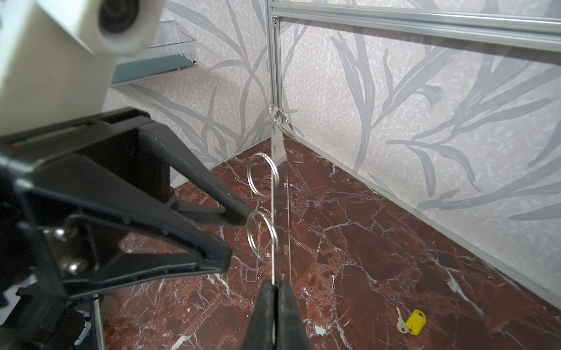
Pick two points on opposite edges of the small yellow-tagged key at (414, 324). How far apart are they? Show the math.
Real size ~ 4.7 cm
Edge pixels: (409, 332), (422, 312)
Size in pixels = sqrt((422 - 409)**2 + (332 - 312)**2) = 24 px
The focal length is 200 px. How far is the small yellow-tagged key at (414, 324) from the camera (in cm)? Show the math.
Depth = focal length * real size / size in pixels = 200 * 4.7 / 24 = 39.2 cm
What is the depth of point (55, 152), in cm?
8.1
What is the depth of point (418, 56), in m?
0.408
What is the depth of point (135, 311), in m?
0.417
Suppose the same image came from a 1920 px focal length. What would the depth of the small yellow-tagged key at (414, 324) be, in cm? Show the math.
Depth = focal length * real size / size in pixels = 1920 * 4.7 / 24 = 376.0 cm
